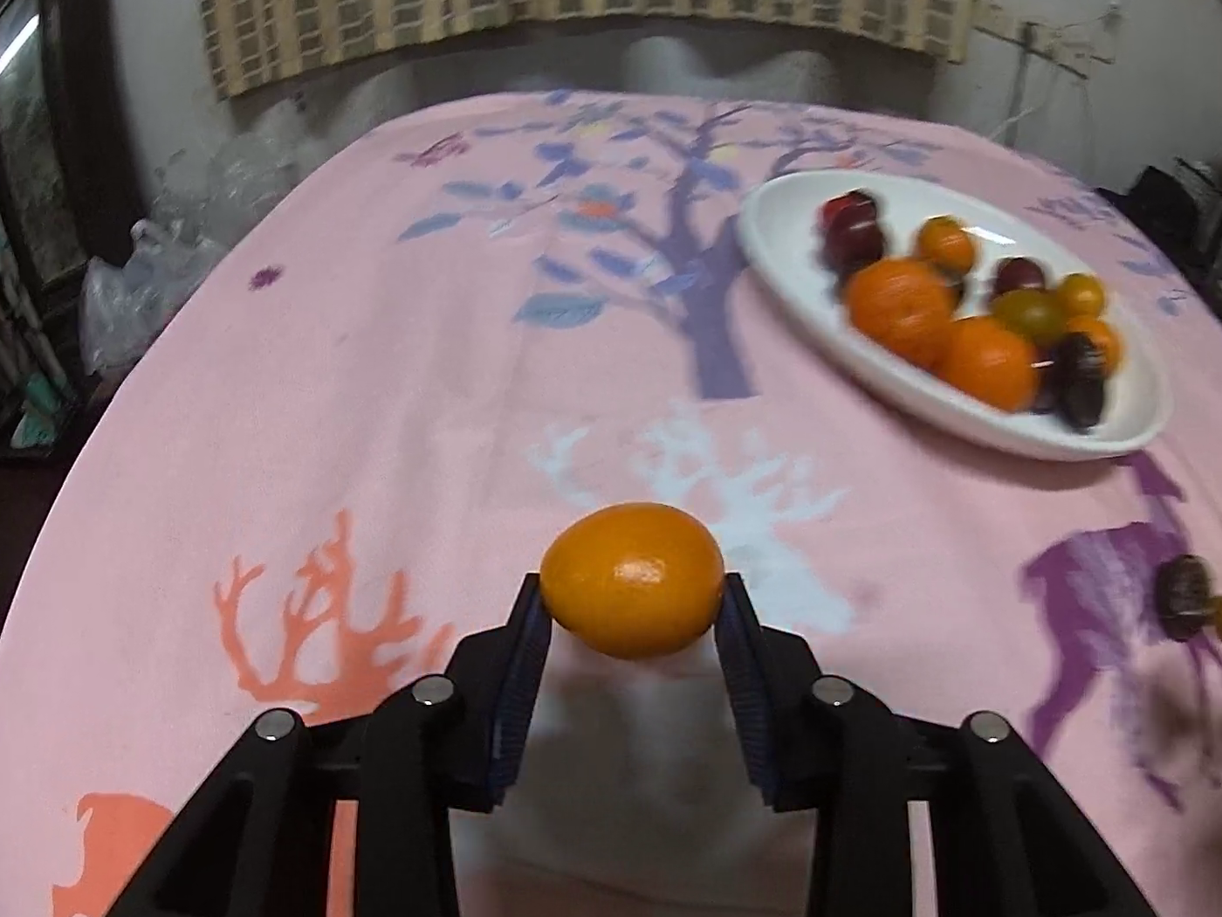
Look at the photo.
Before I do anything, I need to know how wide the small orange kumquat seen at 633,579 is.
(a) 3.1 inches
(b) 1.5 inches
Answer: b
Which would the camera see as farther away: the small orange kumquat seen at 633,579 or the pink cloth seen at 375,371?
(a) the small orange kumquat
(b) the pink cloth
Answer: b
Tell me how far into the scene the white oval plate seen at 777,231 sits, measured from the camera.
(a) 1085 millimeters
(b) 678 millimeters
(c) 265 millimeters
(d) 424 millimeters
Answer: c
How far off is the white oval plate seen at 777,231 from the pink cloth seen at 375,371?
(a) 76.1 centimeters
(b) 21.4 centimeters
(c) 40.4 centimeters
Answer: b
